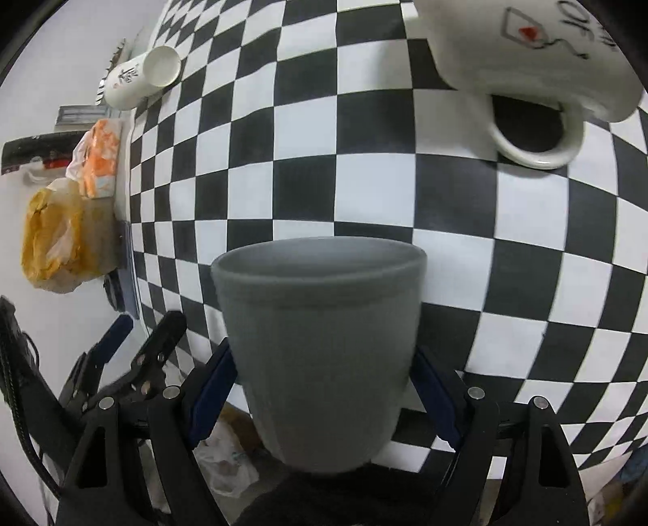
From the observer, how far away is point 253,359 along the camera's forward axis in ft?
0.249

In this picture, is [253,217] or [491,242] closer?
[491,242]

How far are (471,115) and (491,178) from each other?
0.035 metres

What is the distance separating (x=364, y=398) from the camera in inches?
3.09

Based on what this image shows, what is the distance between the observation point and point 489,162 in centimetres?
9.3

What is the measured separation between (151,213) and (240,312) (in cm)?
25.1

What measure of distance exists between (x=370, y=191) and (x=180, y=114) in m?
0.210

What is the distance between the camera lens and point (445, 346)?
0.125 meters

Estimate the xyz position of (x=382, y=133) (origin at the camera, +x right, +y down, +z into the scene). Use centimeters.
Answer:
(3.2, -7.4, 11.4)

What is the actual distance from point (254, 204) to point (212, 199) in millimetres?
47

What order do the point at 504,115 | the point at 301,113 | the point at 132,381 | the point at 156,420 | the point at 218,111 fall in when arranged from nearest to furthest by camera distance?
the point at 156,420
the point at 504,115
the point at 132,381
the point at 301,113
the point at 218,111

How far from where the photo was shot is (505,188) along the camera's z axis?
93 millimetres

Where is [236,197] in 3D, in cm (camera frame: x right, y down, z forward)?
(-6.2, -5.6, 16.7)

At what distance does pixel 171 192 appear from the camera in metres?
0.206

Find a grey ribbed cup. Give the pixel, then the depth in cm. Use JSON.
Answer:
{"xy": [319, 348], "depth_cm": 6.8}

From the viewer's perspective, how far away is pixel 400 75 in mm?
99

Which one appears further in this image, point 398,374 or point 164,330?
point 164,330

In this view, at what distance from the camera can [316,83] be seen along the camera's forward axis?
0.396 feet
